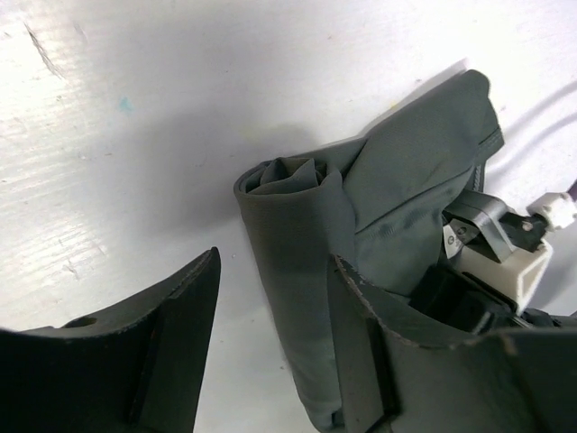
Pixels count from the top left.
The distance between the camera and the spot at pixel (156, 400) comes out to 77mm.
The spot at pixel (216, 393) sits 232mm from the camera.
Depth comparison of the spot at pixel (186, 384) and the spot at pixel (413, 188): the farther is the spot at pixel (413, 188).
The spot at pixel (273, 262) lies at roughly 174mm from the camera.
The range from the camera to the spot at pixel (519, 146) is 267mm.
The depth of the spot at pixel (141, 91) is 152mm.
